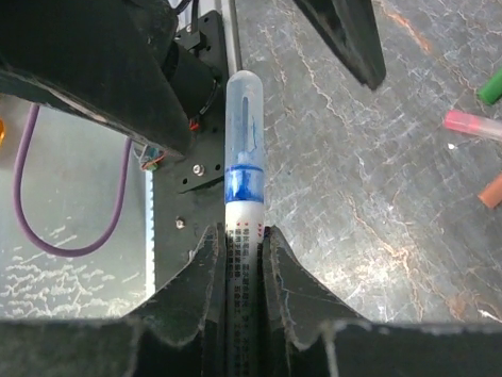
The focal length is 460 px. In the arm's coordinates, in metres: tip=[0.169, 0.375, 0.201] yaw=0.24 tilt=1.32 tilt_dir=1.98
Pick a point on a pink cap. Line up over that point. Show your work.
Pink cap: at (463, 123)
Spot straight below the gripper: (412, 302)
Gap right in the picture ≈ 0.051 m
Gap up in the picture ≈ 0.112 m
Picture right, in the arm's axes = (cos(yaw), sin(yaw)) = (cos(0.24), sin(0.24)) = (0.971, 0.238)
Picture up, in the arm's axes = (-sin(yaw), cos(yaw)) = (-0.238, 0.971)
Move = gap right × picture right + gap up × picture up = 0.051 × (0.971, 0.238) + 0.112 × (-0.238, 0.971) = (0.023, 0.121) m
Target = tip + move = (0.169, 0.375) + (0.023, 0.121) = (0.192, 0.496) m
Length of the move = √(0.023² + 0.121²) = 0.123 m
Lined up before moving (within 0.02 m)? 0.123 ≥ 0.02, so no
